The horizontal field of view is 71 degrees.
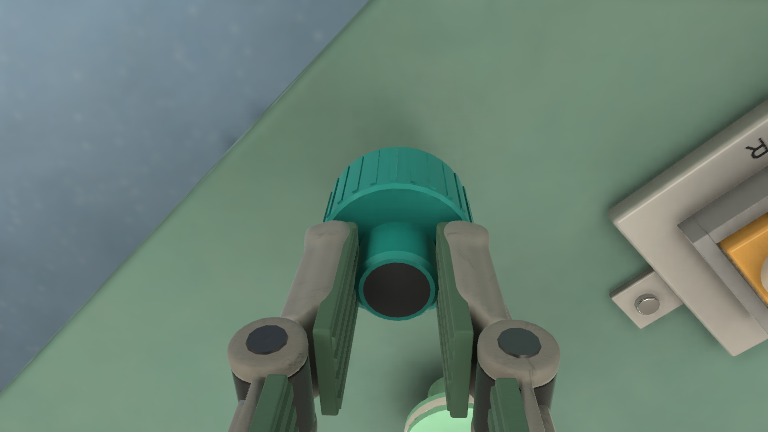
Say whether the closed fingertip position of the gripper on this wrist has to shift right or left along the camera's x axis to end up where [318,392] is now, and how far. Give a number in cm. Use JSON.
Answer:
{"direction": "left", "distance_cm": 1.8}

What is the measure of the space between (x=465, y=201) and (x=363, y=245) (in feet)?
0.115

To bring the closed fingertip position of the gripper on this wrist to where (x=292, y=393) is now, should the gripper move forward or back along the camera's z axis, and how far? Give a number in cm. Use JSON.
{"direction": "back", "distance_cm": 3.9}

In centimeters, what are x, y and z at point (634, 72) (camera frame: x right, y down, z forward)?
(8.9, -5.1, 19.2)

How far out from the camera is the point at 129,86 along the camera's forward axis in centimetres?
100.4

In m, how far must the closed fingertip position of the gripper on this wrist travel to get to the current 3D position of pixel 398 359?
0.137

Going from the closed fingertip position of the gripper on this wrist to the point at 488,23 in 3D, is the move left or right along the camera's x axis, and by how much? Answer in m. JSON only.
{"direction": "right", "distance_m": 0.033}

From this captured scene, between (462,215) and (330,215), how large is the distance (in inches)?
1.40

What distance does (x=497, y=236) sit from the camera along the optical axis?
0.227 m

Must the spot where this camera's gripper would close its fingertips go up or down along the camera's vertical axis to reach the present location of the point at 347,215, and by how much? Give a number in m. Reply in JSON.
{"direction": "up", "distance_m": 0.019}

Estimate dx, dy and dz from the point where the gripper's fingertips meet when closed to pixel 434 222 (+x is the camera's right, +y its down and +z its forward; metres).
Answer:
(0.010, -0.017, 0.010)

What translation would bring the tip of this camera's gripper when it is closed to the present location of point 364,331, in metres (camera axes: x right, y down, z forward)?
(-0.012, 0.035, 0.119)

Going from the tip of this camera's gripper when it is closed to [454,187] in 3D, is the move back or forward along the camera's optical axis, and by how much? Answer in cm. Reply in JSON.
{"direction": "forward", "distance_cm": 1.9}

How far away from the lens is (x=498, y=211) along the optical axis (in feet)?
0.725

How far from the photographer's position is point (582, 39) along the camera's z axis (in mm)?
187

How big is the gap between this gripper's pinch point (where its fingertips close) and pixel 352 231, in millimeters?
19

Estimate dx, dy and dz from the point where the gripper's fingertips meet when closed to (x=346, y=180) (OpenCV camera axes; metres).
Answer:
(-0.014, -0.029, 0.021)

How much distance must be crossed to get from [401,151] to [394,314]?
49 mm

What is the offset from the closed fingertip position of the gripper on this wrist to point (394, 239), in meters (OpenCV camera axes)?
(0.000, -0.013, 0.002)

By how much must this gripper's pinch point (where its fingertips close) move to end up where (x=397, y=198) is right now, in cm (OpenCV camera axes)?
(0.0, -2.4, 0.7)
